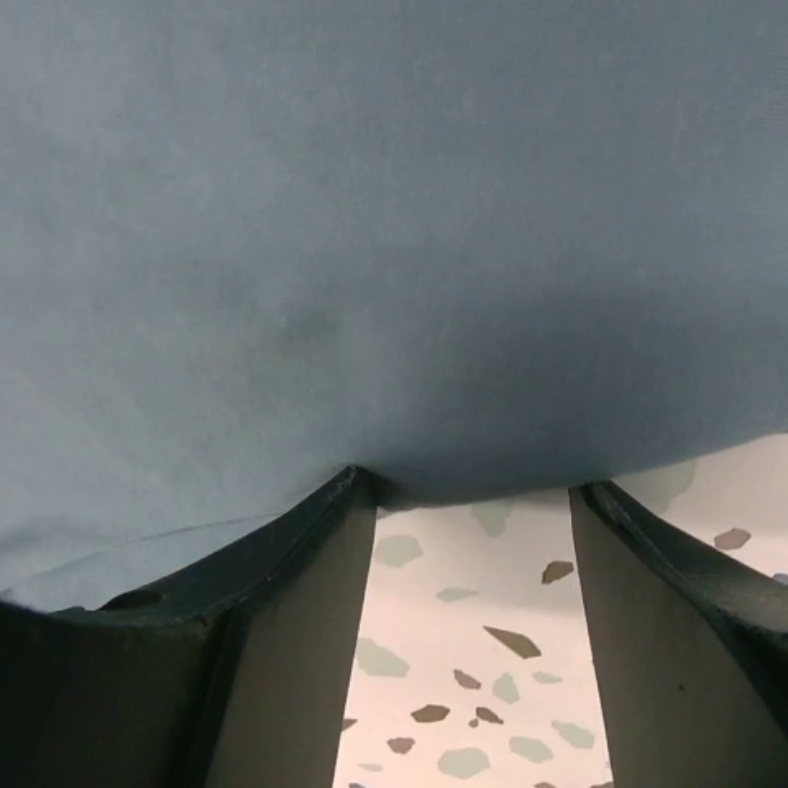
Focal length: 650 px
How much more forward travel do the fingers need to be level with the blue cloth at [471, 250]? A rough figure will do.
about 0.02 meters

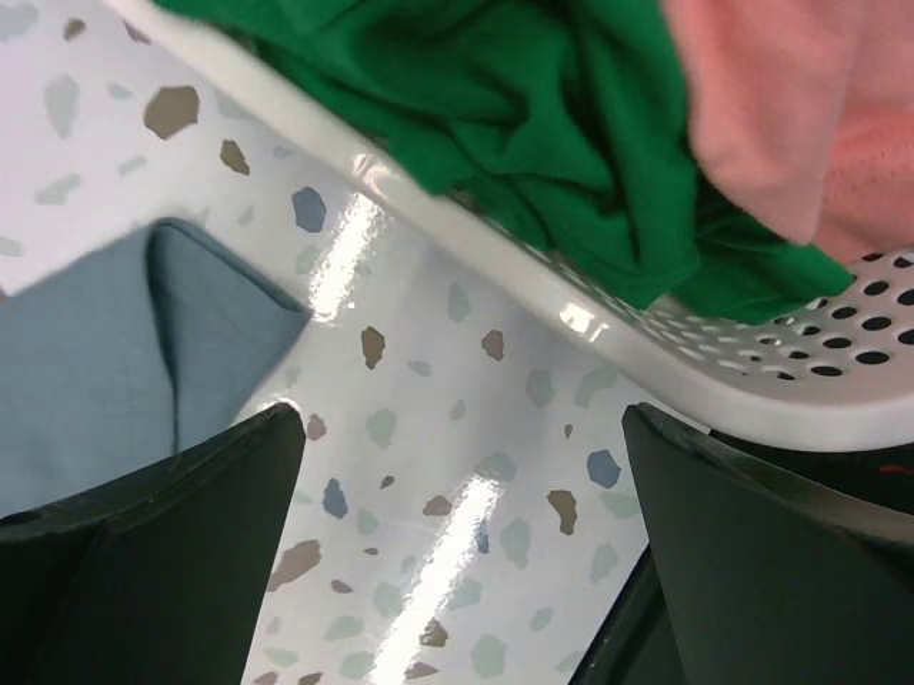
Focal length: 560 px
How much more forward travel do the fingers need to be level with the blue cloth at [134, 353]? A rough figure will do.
about 0.05 meters

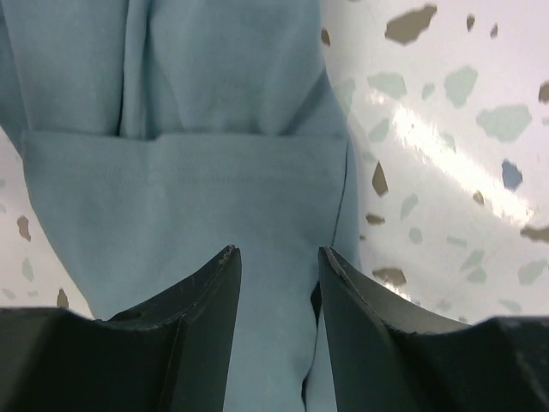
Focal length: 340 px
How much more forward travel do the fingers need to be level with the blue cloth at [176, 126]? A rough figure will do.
about 0.08 meters

